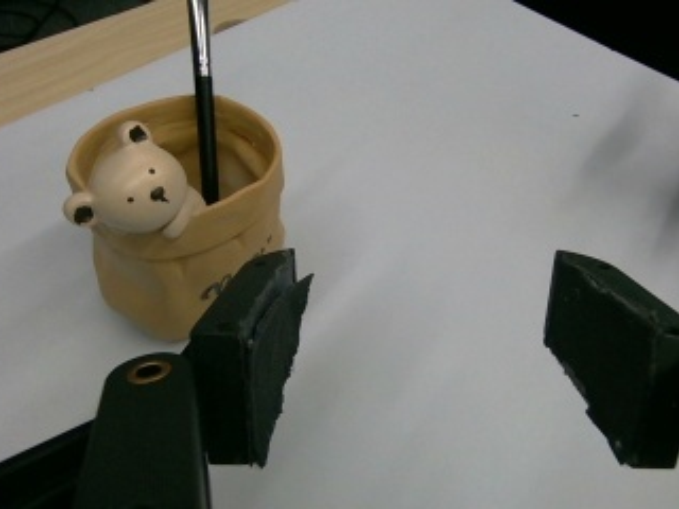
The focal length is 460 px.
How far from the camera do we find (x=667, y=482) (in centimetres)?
20.4

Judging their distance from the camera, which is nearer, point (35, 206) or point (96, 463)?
point (96, 463)

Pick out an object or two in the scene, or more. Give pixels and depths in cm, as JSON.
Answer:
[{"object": "pot", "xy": [172, 255], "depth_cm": 17.3}, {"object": "black brush", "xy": [200, 96], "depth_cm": 19.5}]

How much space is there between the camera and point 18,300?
22.4 cm

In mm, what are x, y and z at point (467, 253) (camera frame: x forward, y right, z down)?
(270, 77, -1)

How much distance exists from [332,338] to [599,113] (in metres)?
0.314

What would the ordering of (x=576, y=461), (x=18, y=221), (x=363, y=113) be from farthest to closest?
(x=363, y=113) > (x=18, y=221) > (x=576, y=461)

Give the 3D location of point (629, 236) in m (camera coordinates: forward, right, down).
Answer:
(0.294, 0.197, -0.012)

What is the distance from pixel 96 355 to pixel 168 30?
0.305 meters

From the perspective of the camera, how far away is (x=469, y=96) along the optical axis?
0.364 meters

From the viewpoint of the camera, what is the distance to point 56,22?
59.15 inches

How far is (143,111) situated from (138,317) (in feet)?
0.281

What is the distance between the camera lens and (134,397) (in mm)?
63

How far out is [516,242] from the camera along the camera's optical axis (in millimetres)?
279

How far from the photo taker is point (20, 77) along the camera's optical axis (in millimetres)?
347

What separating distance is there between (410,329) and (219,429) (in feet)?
0.566

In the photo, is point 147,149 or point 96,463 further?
point 147,149

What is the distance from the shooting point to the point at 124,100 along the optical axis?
314 millimetres
